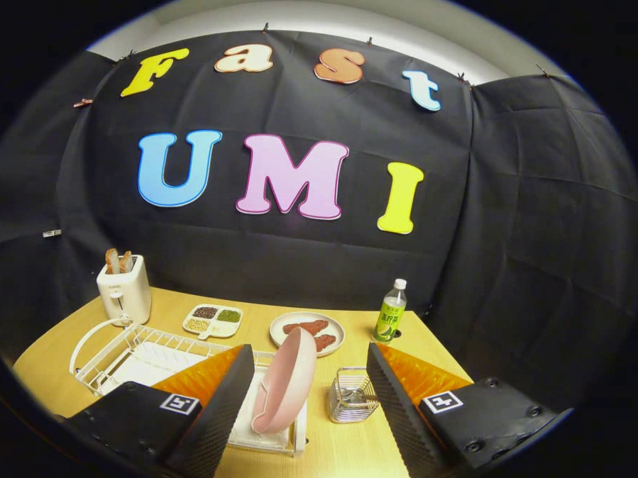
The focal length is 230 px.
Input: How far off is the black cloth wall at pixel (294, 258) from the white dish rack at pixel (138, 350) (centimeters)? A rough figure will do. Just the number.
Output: 59
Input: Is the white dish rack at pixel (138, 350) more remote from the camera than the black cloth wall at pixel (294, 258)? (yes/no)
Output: no
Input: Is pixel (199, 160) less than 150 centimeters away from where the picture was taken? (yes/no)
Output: yes
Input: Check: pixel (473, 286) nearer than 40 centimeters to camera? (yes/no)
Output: no
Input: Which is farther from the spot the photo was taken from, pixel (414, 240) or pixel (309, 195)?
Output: pixel (414, 240)
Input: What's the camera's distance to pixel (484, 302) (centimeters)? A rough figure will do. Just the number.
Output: 77
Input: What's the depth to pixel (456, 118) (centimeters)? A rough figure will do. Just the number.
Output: 81
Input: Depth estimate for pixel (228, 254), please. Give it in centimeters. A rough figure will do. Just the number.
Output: 74
